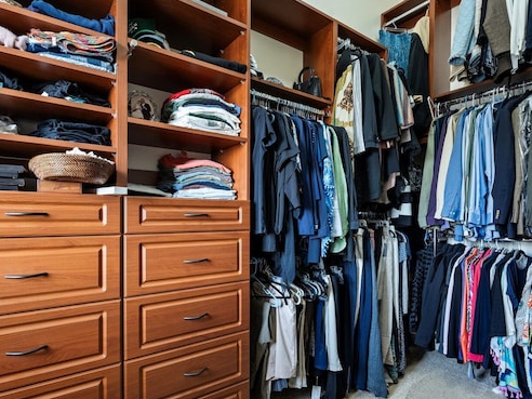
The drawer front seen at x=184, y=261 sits 154.5 cm from the camera.
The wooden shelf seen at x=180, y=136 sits 172.9 cm from the camera.
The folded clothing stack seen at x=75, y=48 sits 136.9 cm from the camera.
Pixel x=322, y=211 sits 185.0 cm from the camera.
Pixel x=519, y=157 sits 200.0 cm from the camera.
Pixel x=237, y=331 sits 169.9 cm from the camera.
